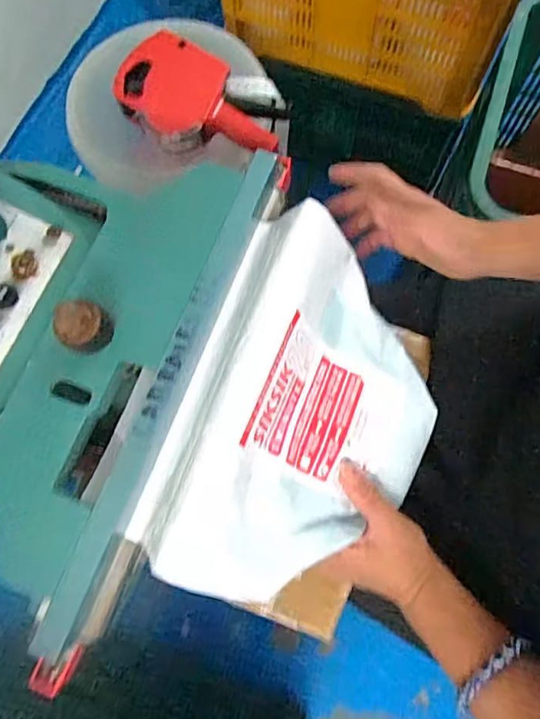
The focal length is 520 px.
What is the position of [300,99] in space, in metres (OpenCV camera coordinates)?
(0.059, -0.505, 0.958)

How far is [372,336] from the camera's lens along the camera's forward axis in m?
0.406

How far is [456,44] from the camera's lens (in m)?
0.767

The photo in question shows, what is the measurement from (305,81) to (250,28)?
5.30 inches

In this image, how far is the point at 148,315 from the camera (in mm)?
363

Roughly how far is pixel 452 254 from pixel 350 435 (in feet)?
0.543

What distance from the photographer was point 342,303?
39.6 cm

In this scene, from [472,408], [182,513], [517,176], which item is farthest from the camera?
[517,176]

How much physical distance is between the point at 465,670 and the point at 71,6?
1656 mm

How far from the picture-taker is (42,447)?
0.345 meters

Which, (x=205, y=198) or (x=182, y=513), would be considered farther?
(x=205, y=198)

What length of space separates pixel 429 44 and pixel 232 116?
42.3cm

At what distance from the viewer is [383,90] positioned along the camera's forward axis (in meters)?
0.892

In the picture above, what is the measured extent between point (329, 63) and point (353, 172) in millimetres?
578

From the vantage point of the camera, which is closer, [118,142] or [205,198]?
[205,198]

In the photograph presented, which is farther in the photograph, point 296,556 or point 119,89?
point 119,89

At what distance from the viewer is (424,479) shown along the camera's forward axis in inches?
18.04

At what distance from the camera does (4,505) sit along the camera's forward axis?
1.110 ft

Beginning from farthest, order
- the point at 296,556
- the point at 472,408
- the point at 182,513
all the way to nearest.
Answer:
1. the point at 472,408
2. the point at 296,556
3. the point at 182,513

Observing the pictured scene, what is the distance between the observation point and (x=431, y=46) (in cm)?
78.4

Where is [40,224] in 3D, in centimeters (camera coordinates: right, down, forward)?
(-17.2, -10.1, 38.7)

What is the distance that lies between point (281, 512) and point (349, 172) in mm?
290

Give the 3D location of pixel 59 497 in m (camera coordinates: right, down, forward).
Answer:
(-0.129, 0.084, 0.338)
